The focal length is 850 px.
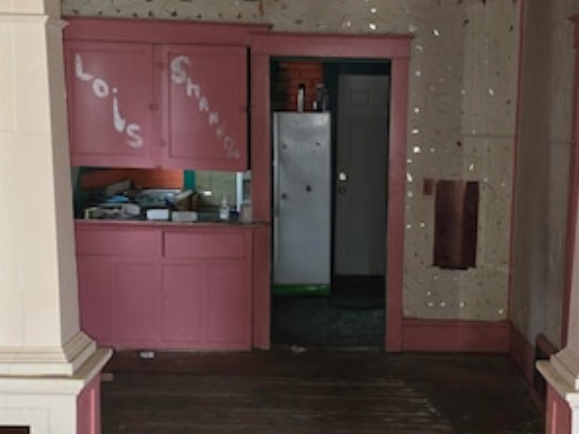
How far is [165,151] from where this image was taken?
602 cm

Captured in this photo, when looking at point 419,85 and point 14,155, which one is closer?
point 14,155

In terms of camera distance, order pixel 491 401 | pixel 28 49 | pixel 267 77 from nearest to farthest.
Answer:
pixel 28 49 → pixel 491 401 → pixel 267 77

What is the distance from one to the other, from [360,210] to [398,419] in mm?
3635

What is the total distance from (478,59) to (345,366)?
2318 millimetres

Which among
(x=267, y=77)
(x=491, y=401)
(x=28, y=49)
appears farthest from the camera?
(x=267, y=77)

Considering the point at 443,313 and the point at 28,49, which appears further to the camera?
the point at 443,313

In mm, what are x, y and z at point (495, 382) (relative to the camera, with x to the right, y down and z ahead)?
(1339, 1071, 5434)

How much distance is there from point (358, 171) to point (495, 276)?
2.39 m

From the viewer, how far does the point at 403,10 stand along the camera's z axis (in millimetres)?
5887

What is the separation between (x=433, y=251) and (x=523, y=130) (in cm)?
106

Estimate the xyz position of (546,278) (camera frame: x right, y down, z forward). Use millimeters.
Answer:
(1554, 372, 5056)

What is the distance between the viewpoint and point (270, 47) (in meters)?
5.95

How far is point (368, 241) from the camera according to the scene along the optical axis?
826 cm

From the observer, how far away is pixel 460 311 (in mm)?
6073

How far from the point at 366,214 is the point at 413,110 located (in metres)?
2.37

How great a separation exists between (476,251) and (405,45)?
5.01 feet

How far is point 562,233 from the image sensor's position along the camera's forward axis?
184 inches

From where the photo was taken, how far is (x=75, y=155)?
600cm

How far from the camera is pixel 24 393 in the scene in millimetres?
2429

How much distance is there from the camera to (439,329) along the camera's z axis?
6064 mm

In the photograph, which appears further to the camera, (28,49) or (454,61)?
(454,61)

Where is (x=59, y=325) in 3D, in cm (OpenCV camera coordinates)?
(-65, 31, 244)
